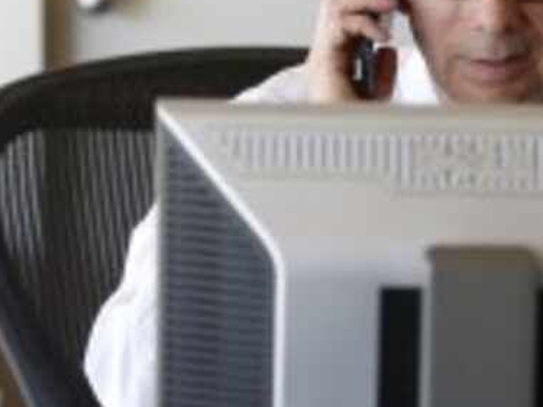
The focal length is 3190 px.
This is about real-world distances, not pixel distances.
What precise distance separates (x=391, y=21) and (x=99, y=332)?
0.33 meters

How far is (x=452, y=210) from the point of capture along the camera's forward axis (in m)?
1.58

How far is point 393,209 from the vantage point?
62.3 inches

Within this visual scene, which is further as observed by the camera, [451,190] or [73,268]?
[73,268]

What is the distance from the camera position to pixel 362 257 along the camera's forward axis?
5.16 ft

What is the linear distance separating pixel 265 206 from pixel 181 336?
0.31 ft

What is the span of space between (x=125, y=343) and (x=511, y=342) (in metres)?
0.74

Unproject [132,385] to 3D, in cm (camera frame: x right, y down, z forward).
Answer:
(-10, 13, 226)

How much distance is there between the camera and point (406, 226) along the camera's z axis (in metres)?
1.58

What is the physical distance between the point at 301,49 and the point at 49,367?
41 cm

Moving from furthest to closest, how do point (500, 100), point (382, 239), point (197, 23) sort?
point (197, 23) → point (500, 100) → point (382, 239)

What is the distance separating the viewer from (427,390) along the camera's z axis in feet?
5.07

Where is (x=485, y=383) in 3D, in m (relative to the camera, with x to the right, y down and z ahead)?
(0.10, 0.09, 1.54)

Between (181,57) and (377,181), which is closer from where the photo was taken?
(377,181)

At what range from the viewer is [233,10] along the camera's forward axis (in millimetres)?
4482

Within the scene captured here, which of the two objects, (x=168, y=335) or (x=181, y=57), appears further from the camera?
(x=181, y=57)

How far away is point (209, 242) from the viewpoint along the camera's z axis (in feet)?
5.31

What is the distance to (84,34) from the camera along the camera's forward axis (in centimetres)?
447

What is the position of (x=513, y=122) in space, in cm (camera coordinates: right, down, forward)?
(12, -4, 159)

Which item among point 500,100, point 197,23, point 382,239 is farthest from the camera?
point 197,23

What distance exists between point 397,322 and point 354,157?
9 cm

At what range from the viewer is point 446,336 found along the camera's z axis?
1532 mm

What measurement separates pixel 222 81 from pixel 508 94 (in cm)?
44
